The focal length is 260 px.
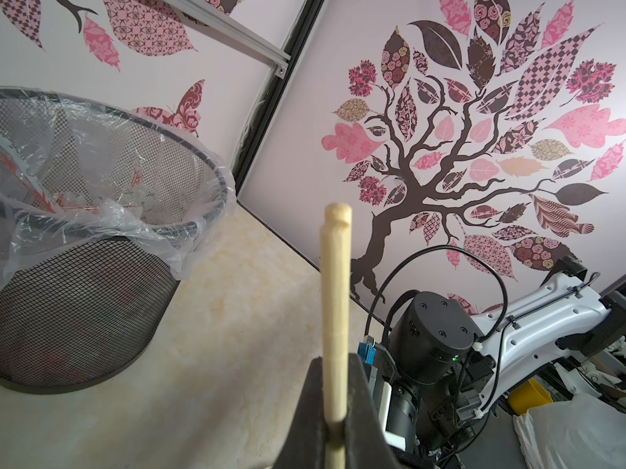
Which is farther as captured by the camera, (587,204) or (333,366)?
(587,204)

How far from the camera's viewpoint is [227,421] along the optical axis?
41.1 centimetres

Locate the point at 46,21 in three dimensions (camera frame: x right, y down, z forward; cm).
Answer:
(-34.4, -25.9, 35.5)

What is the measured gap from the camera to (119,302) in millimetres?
298

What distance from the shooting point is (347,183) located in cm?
79.6

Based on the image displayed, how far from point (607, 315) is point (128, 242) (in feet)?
1.78

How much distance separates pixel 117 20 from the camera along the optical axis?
0.41 m

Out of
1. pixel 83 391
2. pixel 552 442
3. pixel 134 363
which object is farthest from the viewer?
pixel 552 442

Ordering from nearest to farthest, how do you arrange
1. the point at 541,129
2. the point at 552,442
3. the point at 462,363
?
the point at 462,363
the point at 541,129
the point at 552,442

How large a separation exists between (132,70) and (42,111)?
0.22m

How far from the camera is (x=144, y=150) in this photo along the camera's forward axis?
1.271 feet

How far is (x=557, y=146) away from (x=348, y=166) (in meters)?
0.51

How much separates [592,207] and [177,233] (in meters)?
0.85

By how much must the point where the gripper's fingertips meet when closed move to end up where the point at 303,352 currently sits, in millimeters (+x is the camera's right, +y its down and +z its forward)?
(-25, 188, 475)

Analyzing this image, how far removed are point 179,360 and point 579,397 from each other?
93.7cm

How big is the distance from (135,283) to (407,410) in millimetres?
293

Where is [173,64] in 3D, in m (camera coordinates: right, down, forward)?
(-0.274, -0.317, 0.529)

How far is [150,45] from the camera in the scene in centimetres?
47.0

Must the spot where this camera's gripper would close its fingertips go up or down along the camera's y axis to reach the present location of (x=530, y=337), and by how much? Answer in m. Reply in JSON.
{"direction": "down", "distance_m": 0.065}

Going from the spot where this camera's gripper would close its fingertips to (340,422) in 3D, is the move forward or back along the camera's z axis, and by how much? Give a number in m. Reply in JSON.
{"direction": "back", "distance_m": 0.029}

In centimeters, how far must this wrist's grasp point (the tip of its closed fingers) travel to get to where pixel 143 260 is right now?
24.8

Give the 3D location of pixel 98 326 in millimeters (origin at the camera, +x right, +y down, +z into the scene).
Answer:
(-231, 94, 305)

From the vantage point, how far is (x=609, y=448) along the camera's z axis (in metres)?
0.56

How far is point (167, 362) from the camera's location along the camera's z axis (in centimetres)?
43.0

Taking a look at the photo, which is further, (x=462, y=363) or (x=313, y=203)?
(x=313, y=203)

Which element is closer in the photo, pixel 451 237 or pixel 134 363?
pixel 134 363

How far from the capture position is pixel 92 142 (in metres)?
0.35
